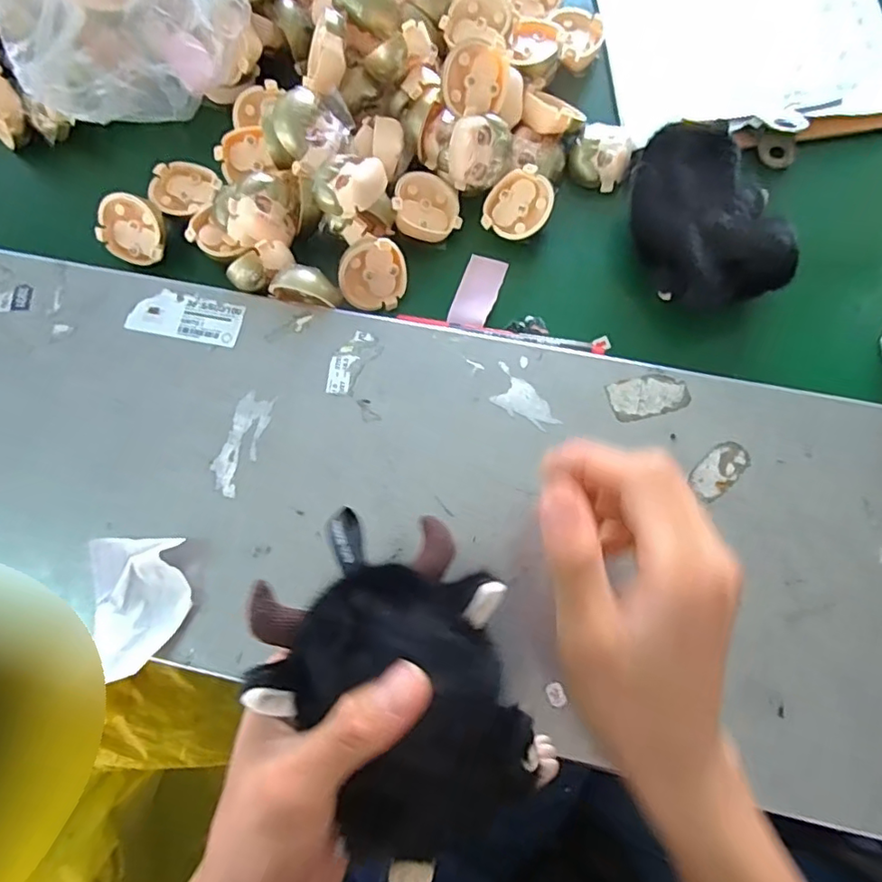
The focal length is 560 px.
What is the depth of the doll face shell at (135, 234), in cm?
41.3
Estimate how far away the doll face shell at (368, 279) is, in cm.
39.9
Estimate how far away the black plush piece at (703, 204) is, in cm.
38.0
